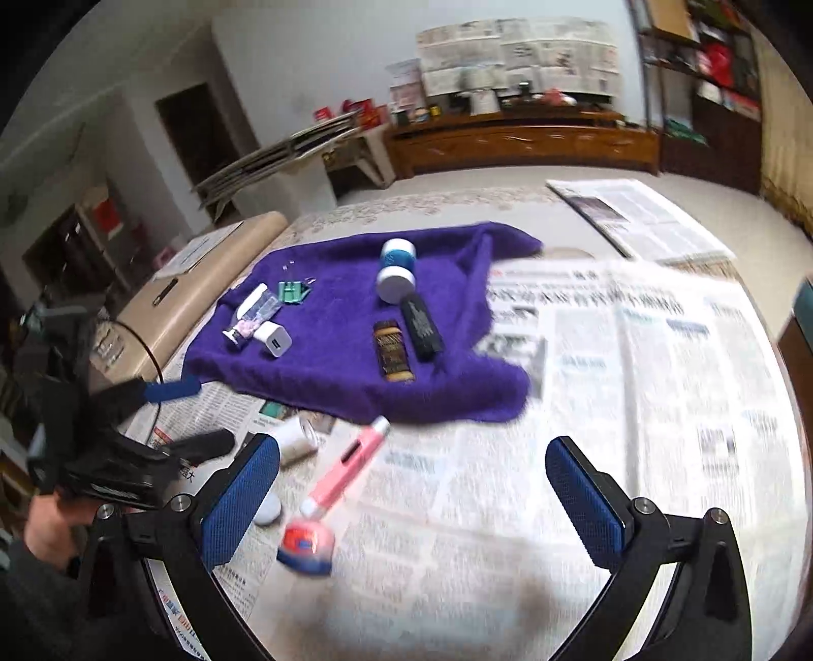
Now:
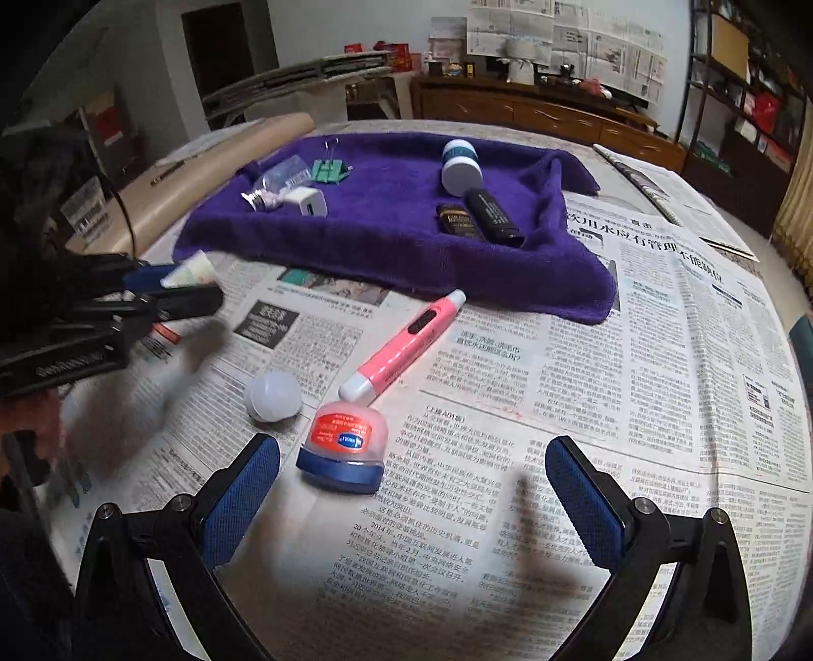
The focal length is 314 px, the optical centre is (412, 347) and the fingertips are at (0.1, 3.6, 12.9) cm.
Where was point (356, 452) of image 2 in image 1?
[309, 552]
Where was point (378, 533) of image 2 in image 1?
[333, 601]
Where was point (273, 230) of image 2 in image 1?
[246, 373]
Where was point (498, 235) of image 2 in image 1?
[422, 351]
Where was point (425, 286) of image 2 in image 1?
[358, 416]
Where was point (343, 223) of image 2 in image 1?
[290, 370]
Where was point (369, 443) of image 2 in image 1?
[317, 546]
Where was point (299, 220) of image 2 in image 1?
[261, 366]
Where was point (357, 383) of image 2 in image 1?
[309, 505]
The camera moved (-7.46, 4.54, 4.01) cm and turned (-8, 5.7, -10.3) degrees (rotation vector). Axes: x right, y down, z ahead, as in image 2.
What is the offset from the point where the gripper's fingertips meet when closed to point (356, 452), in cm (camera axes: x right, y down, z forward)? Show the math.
Match in image 1: (309, 552)
Lens distortion: too large to triangulate
Depth by eye ≈ 11.7 cm
Right of the camera ≈ -2.2 cm
Down from the camera ≈ 4.1 cm
From the fingertips = (right, down, depth) - fingertips = (-2.2, 4.1, 11.7) - (0.1, 3.6, 12.9) = (-2.3, 0.5, -1.2) cm
Would closing now pinch that exact spot? maybe
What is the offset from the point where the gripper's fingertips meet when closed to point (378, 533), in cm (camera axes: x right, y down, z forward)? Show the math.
Match in image 1: (333, 601)
Lens distortion: too large to triangulate
Depth by eye ≈ 11.4 cm
Right of the camera ≈ -1.4 cm
Down from the camera ≈ 7.7 cm
From the fingertips = (right, down, depth) - fingertips = (-1.4, 7.7, 11.4) - (0.1, 3.6, 12.9) = (-1.5, 4.1, -1.5) cm
Would closing now pinch that exact spot? no
